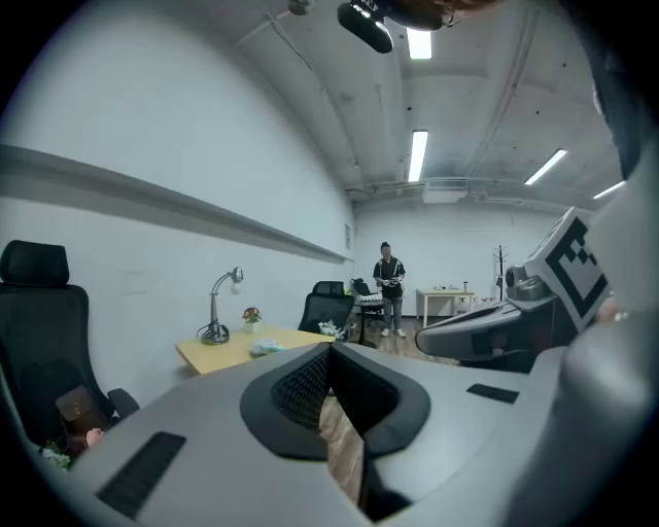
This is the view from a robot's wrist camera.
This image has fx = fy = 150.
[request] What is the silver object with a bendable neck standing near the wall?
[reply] A desk lamp
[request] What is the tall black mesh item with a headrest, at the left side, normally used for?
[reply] Sitting on
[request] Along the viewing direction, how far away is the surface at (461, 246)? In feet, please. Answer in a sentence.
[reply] The distance from the camera to the surface at (461, 246) is 10.4 feet.
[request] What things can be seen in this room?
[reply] There are office chairs, wooden-topped tables, a lamp, flowers, a brown bag, a standing person, a coat rack, ceiling lights and parts of a robot.
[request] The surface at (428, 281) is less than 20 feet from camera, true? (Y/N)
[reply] Y
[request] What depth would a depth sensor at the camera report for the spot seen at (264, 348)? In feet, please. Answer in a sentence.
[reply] Measured from the camera, the spot seen at (264, 348) is 1.7 feet away.
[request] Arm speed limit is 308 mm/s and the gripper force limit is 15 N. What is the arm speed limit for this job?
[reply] 308 mm/s
